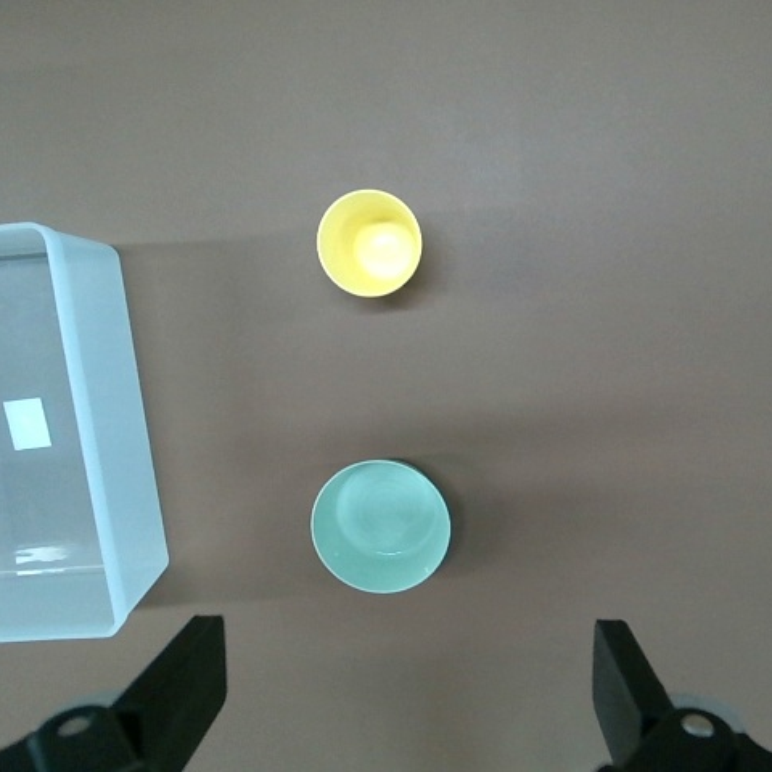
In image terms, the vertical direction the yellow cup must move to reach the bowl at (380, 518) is down.
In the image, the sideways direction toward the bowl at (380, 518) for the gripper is left.
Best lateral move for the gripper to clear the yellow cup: right.
